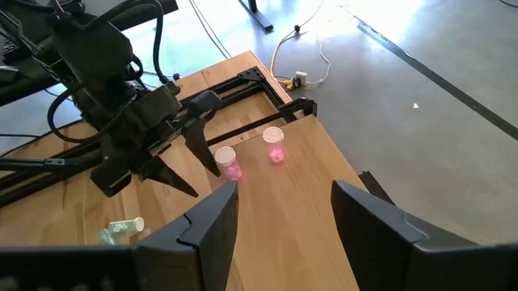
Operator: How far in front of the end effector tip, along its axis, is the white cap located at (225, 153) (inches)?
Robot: 8.7 inches.
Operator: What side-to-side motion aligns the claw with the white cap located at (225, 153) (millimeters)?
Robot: 61 millimeters left.
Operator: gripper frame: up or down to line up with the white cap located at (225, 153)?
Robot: Down.
